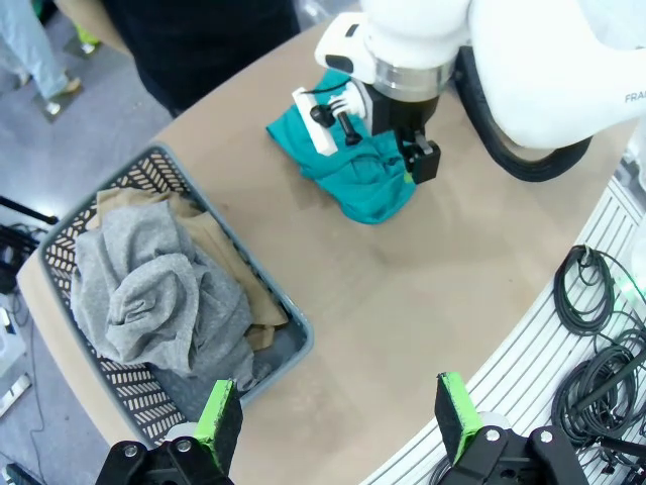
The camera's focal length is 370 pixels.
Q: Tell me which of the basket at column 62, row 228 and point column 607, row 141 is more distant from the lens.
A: It's point column 607, row 141.
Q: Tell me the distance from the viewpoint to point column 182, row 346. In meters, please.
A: Depth: 0.300 m.
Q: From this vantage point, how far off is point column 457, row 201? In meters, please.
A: Approximately 0.510 m.
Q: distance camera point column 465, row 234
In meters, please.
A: I'd estimate 0.497 m.
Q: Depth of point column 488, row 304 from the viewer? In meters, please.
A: Point column 488, row 304 sits about 0.471 m away.
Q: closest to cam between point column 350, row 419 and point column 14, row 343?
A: Should be point column 350, row 419.
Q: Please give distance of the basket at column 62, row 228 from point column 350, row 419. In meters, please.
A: I get 0.438 m.
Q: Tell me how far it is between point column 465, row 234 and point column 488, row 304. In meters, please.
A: 0.104 m
